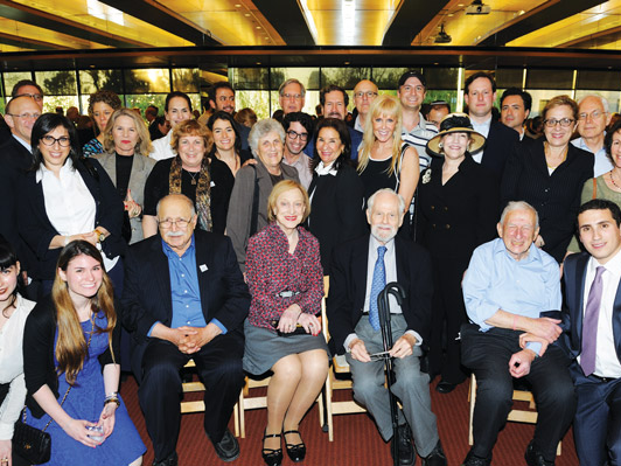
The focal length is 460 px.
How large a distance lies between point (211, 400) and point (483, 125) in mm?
3192

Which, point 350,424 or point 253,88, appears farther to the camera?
point 253,88

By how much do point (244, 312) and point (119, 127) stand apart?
190 centimetres

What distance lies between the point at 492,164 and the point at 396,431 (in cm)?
240

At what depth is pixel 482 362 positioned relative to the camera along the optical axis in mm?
2813

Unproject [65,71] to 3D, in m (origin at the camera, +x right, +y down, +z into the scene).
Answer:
(-6.38, -4.21, 12.08)

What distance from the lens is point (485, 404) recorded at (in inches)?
105

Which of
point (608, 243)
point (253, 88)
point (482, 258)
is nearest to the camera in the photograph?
point (608, 243)

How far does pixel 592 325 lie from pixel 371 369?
1319mm

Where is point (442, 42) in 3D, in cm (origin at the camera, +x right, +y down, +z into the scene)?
(306, -439, 1046)

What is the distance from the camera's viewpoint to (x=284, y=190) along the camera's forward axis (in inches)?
122

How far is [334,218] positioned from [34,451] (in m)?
2.30

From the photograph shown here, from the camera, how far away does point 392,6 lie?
30.2 feet

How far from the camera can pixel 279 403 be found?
2.89 m

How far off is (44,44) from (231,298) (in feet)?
36.6

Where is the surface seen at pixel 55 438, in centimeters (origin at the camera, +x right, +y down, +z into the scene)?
(-132, 107, 241)

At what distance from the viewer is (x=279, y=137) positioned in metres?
3.66

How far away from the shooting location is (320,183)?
356 cm

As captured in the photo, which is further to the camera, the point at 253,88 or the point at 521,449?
the point at 253,88

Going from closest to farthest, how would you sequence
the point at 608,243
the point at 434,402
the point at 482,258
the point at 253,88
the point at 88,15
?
the point at 608,243 → the point at 482,258 → the point at 434,402 → the point at 88,15 → the point at 253,88

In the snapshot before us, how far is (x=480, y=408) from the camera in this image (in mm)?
2680

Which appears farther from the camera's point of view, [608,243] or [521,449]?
[521,449]

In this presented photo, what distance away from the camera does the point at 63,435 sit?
2.42 metres
